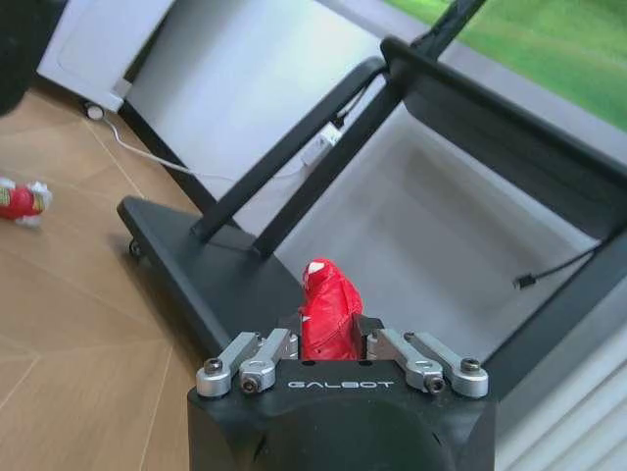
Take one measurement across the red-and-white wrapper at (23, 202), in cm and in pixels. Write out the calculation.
Real size ≈ 5.8 cm
Endpoints: (21, 223), (26, 185)
Size in pixels = √((26 - 21)² + (223 - 185)²) = 38 px
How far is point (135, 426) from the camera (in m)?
0.424
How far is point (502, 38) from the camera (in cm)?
86.9
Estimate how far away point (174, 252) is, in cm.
63.2
